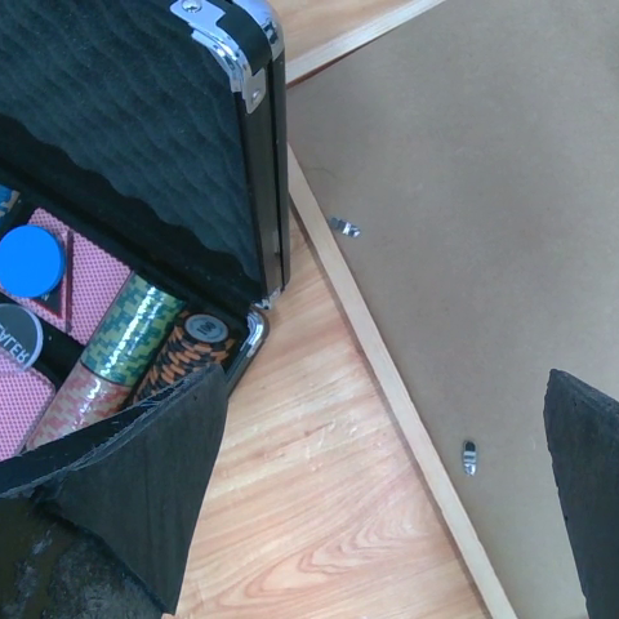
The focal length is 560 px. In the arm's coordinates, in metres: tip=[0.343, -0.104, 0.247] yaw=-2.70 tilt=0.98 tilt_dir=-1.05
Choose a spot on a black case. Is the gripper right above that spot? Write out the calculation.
Black case: at (106, 102)
Spot straight below the gripper: (421, 371)
Error right in the image ~ -0.151 m
Error up in the image ~ 0.131 m
Image right, in the arm's axes = (cos(yaw), sin(yaw)) = (cos(-2.70), sin(-2.70)) = (-0.904, -0.427)
Image up, in the arm's axes = (-sin(yaw), cos(yaw)) = (0.427, -0.904)
Move = error right * image right + error up * image up = -0.151 * (-0.904, -0.427) + 0.131 * (0.427, -0.904) = (0.192, -0.054) m
Target = tip + move = (0.343, -0.104) + (0.192, -0.054) = (0.535, -0.158) m
Distance to move = sqrt(0.192**2 + (-0.054)**2) = 0.199 m
Lined up (within 0.02 m)? 0.199 >= 0.02, so no
